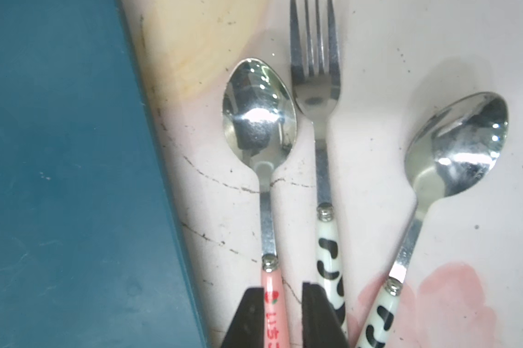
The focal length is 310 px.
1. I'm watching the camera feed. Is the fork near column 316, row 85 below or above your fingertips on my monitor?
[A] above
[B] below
[A] above
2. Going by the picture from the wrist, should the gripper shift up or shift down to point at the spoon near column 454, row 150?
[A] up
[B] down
[A] up
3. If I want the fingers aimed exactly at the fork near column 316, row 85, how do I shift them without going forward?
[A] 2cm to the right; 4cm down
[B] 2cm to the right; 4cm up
[B] 2cm to the right; 4cm up
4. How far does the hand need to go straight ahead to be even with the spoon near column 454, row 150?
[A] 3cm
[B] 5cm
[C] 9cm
[B] 5cm
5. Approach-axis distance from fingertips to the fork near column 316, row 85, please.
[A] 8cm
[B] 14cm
[A] 8cm
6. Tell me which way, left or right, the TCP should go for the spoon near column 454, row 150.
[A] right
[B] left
[A] right
